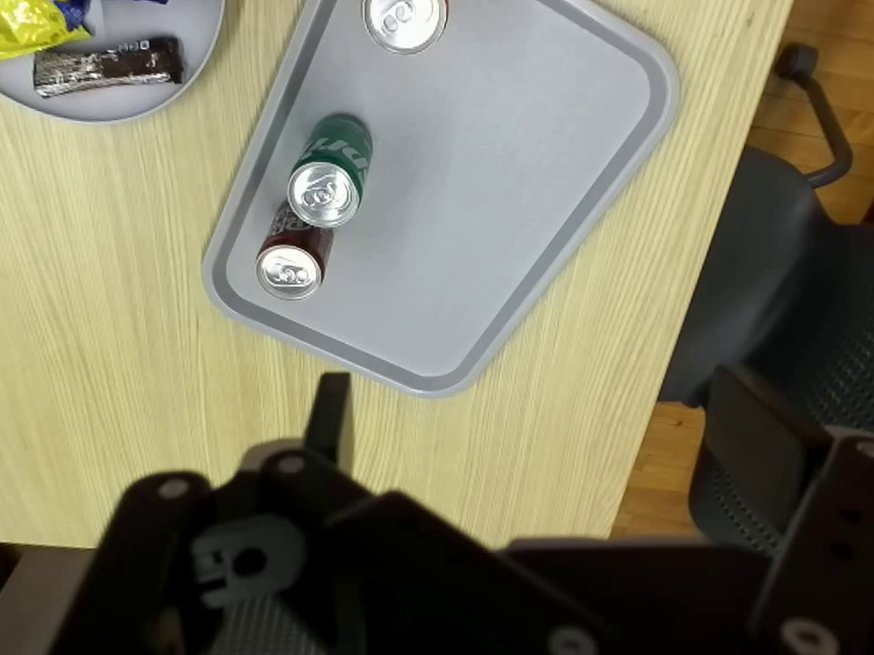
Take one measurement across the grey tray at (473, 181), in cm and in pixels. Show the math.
Actual size ≈ 30.4 cm
Opposite edges: (266, 101), (588, 233)
Apparent size = √((588 − 266)² + (233 − 101)²) = 348 px
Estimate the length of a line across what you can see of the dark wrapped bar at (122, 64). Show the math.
Actual size ≈ 12.7 cm
Opposite edges: (33, 75), (181, 58)
Apparent size = √((181 − 33)² + (75 − 58)²) = 149 px
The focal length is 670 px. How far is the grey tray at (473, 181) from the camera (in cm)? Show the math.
Depth = focal length × actual size / apparent size = 670 × 30.4 / 348 = 58.5 cm
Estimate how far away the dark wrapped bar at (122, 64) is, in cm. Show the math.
Depth = focal length × actual size / apparent size = 670 × 12.7 / 149 = 57.1 cm
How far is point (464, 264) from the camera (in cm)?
64.7
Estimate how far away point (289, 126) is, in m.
0.585
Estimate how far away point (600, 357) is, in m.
0.692
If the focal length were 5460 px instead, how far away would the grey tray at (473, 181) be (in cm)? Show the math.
Depth = focal length × actual size / apparent size = 5460 × 30.4 / 348 = 477.0 cm
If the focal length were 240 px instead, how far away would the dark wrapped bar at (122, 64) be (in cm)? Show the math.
Depth = focal length × actual size / apparent size = 240 × 12.7 / 149 = 20.5 cm
